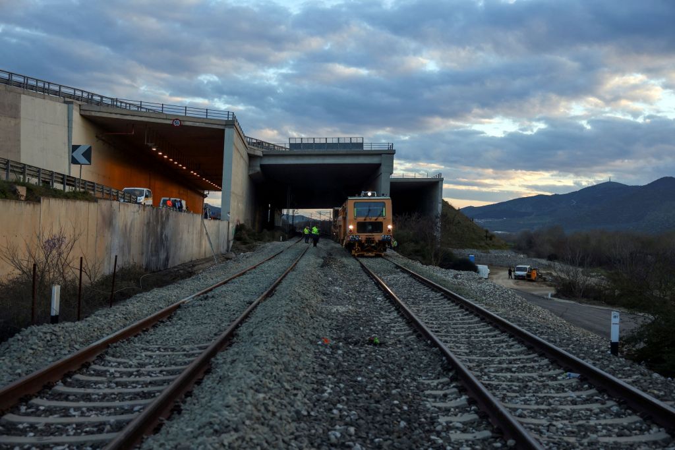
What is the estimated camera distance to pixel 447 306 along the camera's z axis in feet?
40.3

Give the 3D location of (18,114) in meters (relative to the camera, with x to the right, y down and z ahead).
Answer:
(-17.06, -5.92, 27.19)

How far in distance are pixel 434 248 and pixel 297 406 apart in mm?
40682

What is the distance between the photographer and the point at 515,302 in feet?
47.8

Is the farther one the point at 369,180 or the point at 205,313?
the point at 369,180

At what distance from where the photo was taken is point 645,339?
8.31 metres

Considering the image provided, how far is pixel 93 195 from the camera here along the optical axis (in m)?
17.9

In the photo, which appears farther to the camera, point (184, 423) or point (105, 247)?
point (105, 247)

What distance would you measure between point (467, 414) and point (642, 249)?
189ft

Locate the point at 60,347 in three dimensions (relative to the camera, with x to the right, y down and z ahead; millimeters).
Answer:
(-3977, 1763, 7320)

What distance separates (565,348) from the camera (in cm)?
789

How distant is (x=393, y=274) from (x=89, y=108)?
77.8 feet

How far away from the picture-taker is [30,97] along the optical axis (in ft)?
91.9

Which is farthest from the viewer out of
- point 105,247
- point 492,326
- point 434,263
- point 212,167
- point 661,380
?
point 212,167

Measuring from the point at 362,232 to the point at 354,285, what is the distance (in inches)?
500

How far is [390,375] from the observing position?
21.6 feet

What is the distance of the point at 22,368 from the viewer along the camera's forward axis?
6.23 m

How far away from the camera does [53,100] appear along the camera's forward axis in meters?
30.1

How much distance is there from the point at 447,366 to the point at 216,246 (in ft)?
91.9

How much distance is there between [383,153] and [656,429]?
44493 millimetres

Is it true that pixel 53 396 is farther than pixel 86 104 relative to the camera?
No

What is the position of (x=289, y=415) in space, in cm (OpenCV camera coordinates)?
(-46, 183, 488)

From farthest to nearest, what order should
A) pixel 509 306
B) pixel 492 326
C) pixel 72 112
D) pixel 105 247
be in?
pixel 72 112 → pixel 105 247 → pixel 509 306 → pixel 492 326
